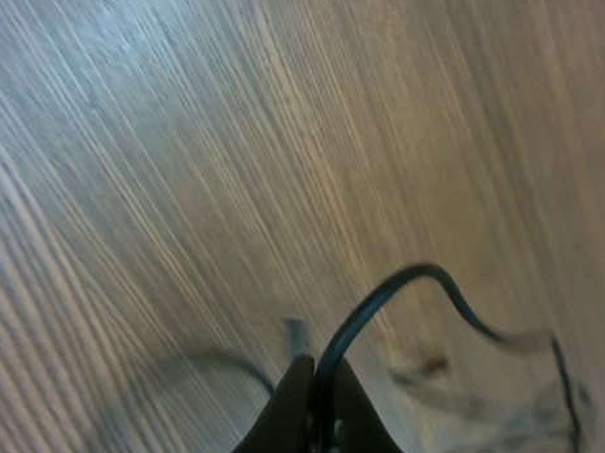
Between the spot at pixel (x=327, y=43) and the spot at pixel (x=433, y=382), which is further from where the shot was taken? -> The spot at pixel (x=433, y=382) sits farther back.
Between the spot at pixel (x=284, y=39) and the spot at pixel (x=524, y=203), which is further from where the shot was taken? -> The spot at pixel (x=524, y=203) sits farther back.
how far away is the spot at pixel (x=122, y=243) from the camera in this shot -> It's 8.1 inches away.
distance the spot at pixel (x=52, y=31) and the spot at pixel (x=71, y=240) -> 3.6 inches or so.
